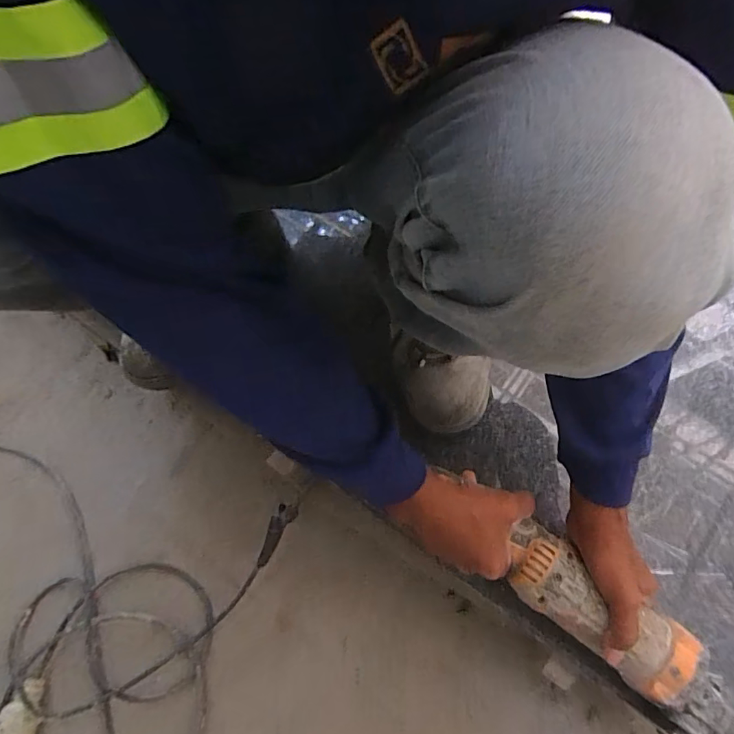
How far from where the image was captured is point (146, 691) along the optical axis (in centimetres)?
58.9

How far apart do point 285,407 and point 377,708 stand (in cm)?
46.2

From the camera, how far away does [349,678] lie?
0.585 meters

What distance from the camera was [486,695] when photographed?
560 millimetres

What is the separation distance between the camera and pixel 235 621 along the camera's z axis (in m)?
0.616

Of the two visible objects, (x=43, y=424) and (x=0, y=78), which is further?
(x=43, y=424)

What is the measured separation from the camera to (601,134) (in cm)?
14.4

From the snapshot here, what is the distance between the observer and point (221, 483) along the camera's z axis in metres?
0.705

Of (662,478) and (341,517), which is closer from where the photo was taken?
(662,478)

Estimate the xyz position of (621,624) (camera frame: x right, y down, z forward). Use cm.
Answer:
(22.0, 22.2, 36.8)

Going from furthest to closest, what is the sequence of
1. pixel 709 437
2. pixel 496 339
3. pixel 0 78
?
pixel 709 437 → pixel 0 78 → pixel 496 339

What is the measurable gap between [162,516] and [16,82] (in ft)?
1.937

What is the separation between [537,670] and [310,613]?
30.7 cm

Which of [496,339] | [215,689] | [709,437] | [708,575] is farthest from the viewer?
[215,689]

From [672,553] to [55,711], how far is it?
72.2cm

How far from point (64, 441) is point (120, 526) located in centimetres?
15.7

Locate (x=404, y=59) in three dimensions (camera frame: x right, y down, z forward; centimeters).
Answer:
(1.9, -13.1, 22.3)

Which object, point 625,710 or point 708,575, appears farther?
point 625,710

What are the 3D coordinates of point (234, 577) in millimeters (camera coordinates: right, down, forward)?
(-171, 284, 643)

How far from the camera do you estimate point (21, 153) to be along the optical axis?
0.236 meters

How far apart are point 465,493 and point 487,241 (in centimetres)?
27.3

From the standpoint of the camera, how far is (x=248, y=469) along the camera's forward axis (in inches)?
27.84

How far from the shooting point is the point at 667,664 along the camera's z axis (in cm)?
36.9
